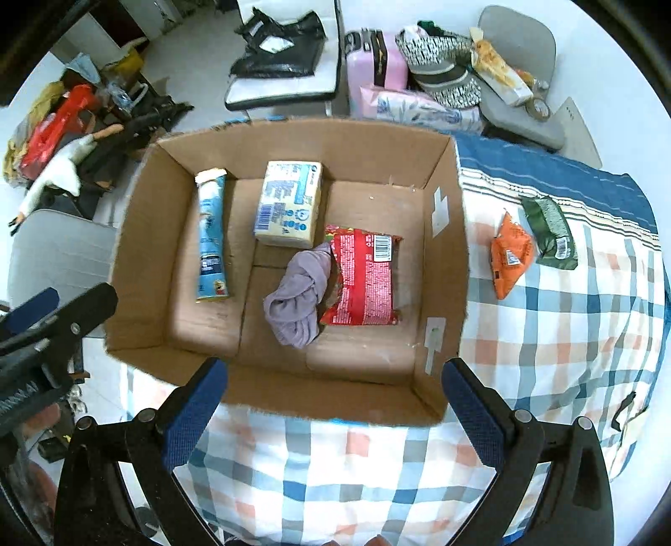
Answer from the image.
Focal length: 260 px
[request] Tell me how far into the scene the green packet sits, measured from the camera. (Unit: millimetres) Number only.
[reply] 239
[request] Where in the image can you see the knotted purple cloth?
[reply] (298, 294)
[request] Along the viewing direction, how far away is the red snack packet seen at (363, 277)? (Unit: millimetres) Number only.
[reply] 251
